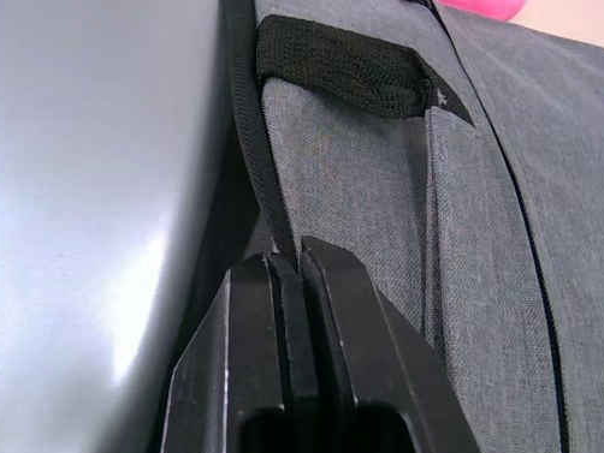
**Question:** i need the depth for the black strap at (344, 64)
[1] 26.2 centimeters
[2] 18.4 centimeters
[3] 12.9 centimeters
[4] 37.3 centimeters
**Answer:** [3]

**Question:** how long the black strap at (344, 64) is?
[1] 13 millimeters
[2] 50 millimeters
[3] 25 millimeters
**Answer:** [2]

